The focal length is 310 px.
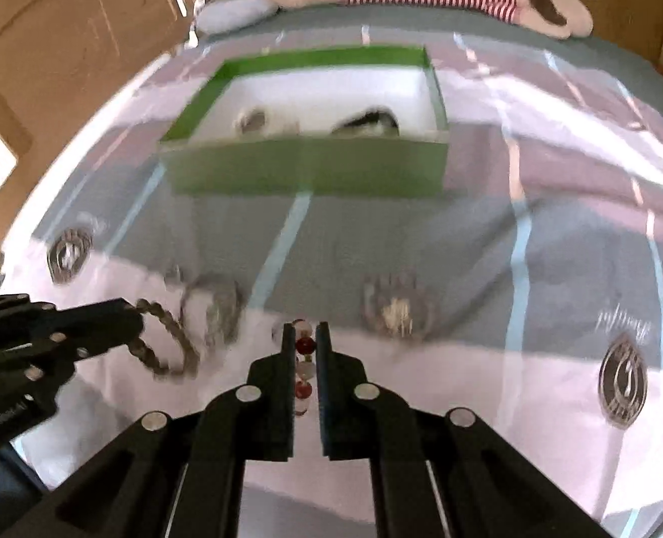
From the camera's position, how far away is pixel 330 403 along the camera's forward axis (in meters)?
0.082

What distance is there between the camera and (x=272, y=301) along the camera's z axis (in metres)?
0.238

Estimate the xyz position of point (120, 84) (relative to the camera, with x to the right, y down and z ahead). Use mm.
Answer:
(-481, -427, 498)

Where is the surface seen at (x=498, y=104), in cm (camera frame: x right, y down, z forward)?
(23.2, -21.8, 33.3)

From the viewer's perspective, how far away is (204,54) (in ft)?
1.866

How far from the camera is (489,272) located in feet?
0.739

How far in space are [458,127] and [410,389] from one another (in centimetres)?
28.7

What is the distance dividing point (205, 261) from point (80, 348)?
16.9 centimetres

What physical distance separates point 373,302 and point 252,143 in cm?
16.1

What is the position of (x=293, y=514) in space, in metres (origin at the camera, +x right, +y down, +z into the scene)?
(-0.021, 0.163, 0.156)

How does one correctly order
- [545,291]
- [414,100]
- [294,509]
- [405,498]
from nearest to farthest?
[405,498] < [294,509] < [545,291] < [414,100]

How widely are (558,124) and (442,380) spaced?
377mm

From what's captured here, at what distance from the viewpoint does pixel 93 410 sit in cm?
19.7

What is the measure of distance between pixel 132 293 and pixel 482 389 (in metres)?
0.310

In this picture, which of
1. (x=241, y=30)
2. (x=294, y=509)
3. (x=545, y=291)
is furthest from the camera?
(x=241, y=30)

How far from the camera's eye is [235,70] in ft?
1.168

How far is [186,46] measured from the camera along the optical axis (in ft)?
2.127

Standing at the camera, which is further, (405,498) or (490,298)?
(490,298)

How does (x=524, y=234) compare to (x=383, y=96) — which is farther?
(x=383, y=96)

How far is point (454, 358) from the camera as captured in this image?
0.198m

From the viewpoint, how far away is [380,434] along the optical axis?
68 millimetres

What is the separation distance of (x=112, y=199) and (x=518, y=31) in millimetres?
953

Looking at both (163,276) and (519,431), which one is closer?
(519,431)
